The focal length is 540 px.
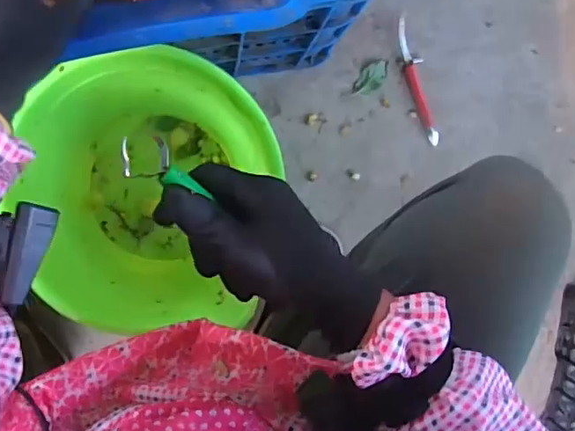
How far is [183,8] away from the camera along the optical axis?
397 millimetres

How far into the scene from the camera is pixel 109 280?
0.591m

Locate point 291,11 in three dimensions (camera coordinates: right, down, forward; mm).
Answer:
(9, -153, 388)

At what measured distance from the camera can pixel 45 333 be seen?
0.685 meters

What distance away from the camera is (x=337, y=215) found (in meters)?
0.744

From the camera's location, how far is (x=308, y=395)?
0.358 metres

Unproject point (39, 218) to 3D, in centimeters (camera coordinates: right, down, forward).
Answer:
(-16.2, 0.0, 33.0)

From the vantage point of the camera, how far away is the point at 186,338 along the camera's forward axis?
0.479m

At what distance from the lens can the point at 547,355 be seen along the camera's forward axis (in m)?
0.826

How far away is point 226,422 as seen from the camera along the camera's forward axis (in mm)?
369

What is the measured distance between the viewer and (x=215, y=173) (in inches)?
13.40

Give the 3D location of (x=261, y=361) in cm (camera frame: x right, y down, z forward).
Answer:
(-2.0, 12.4, 44.9)

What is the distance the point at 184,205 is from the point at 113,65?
0.234m
